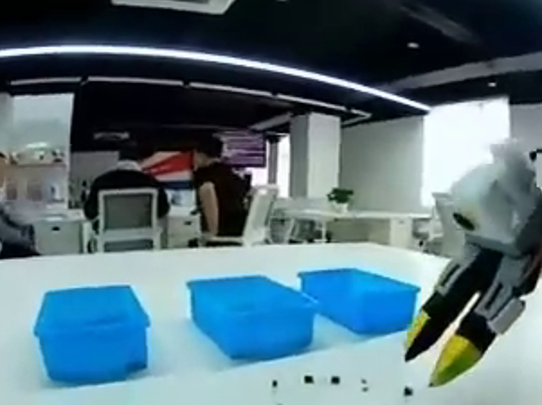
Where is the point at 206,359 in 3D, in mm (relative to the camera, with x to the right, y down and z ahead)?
(-72, 166, 380)

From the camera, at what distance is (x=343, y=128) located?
5.827 metres

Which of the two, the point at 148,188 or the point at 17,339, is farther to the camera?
the point at 148,188

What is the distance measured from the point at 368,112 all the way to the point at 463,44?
6.794 ft

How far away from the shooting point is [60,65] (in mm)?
3845

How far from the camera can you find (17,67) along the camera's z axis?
359.8 cm

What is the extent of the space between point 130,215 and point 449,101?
4.354 meters

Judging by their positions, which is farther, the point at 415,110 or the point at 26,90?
the point at 415,110

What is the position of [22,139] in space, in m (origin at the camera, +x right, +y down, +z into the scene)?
(-2.619, -0.777, 3.380)

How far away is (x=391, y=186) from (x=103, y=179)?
393.6 cm

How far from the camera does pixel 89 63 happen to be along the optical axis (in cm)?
394.7

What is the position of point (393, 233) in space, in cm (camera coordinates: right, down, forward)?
(141.3, 33.2, 422.9)

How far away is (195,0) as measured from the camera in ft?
8.534

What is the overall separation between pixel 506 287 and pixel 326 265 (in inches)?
28.12

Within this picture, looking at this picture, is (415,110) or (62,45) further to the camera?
(415,110)

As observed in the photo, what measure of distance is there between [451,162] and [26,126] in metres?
5.205

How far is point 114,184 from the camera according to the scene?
2604 millimetres

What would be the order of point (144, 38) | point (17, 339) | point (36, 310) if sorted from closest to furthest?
point (17, 339)
point (36, 310)
point (144, 38)

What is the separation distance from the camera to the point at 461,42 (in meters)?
3.284

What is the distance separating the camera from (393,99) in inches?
189.96

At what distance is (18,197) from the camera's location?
327.7cm

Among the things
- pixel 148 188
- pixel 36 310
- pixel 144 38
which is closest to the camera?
pixel 36 310

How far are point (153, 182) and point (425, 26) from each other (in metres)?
2.771
